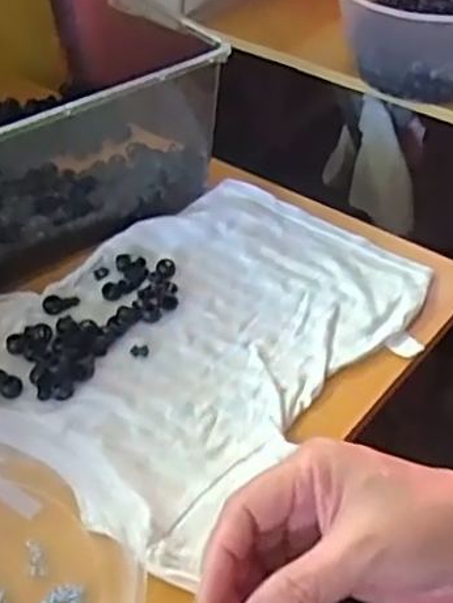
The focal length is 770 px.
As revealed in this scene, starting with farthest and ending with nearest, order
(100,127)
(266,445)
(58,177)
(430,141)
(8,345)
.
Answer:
(430,141) > (100,127) > (58,177) > (8,345) > (266,445)

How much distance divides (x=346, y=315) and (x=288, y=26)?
1.411 ft

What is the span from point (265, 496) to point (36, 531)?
199 mm

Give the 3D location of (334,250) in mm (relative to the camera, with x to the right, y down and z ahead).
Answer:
(90, -43, 632)

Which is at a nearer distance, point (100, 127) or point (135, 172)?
point (135, 172)

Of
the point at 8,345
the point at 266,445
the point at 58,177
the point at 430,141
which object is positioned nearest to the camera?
the point at 266,445

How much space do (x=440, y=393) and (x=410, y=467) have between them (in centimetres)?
76.7

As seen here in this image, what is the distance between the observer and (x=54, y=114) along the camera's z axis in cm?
54.1

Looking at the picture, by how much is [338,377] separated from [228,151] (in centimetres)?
76.4

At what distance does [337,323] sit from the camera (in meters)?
0.568

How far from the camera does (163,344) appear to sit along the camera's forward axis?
56.3 cm

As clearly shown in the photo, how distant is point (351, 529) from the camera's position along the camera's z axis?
30.4 centimetres

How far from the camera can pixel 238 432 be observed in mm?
504

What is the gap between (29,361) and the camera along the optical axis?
0.560 metres

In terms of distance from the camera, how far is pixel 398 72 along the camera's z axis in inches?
27.51

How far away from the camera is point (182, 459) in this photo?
49.2 centimetres

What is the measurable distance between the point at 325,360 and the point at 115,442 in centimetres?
15.1

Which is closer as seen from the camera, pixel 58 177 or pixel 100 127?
pixel 58 177

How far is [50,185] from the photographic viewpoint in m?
0.653

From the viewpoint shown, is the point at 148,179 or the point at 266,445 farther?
the point at 148,179

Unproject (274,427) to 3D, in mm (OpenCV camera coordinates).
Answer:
(31, 80, 493)

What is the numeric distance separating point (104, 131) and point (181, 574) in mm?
484

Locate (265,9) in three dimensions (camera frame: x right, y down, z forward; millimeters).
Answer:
(44, -328, 851)
